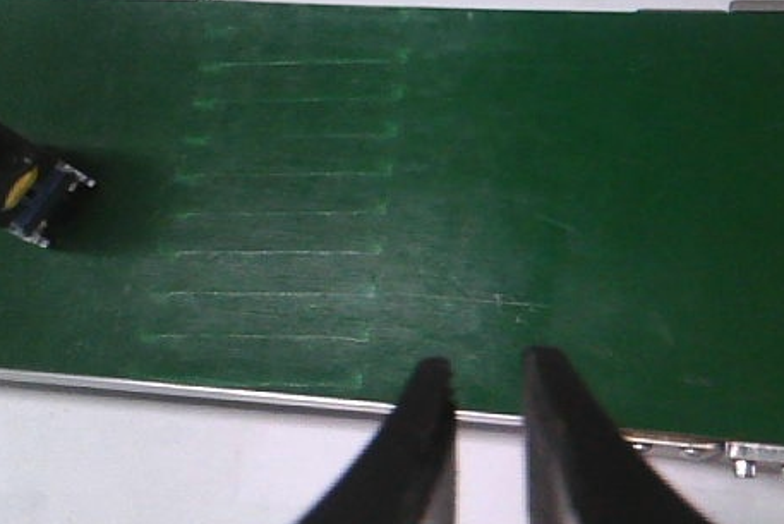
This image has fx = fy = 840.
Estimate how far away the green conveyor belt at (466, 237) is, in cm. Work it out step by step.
Real size ≈ 14.4 cm
Endpoints: (463, 405), (472, 10)
Apparent size = √((472 - 463)² + (405 - 10)²) = 395 px
Distance = focal length · real size / apparent size = 840 · 14.4 / 395 = 30.6 cm
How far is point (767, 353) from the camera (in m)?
0.265
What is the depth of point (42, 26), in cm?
33.9
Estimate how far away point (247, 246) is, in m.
0.298
